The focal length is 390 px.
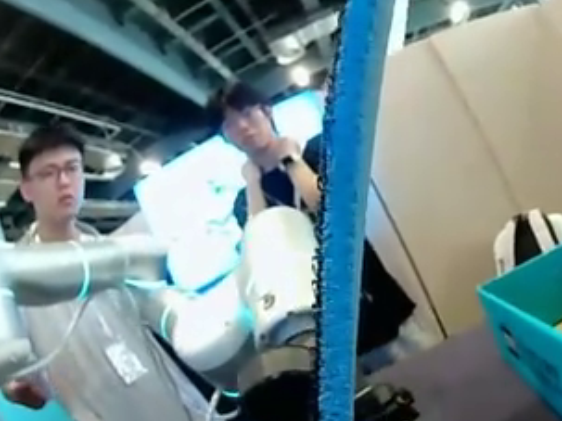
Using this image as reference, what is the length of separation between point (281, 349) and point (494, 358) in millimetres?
534

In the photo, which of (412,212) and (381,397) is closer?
(381,397)

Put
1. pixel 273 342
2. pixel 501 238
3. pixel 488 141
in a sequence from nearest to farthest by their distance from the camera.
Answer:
pixel 273 342 < pixel 501 238 < pixel 488 141

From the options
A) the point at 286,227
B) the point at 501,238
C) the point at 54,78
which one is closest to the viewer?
the point at 286,227

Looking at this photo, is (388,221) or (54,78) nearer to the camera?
(388,221)

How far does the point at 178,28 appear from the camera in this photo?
501.8 centimetres

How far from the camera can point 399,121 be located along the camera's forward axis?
6.339ft

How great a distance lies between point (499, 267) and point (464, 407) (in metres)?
1.384

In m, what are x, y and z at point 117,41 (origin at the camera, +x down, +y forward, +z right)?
(-2.208, 4.347, -2.094)

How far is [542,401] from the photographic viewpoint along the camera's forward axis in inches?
15.30

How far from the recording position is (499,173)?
1.788 meters

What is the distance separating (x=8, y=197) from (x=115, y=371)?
619.2 cm

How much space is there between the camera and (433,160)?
1.885 metres

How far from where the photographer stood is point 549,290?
56.4 centimetres

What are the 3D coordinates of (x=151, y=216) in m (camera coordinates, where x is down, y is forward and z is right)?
(0.008, 1.962, -0.674)

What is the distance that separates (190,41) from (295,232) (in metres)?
5.724

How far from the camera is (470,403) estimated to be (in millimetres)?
496

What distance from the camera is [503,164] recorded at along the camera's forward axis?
70.18 inches

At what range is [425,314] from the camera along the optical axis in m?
1.884

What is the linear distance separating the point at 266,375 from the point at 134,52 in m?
5.295

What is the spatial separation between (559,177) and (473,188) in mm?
503

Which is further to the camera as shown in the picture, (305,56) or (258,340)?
(305,56)

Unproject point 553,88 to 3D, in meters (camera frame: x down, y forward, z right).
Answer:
(-0.763, 1.704, 1.435)
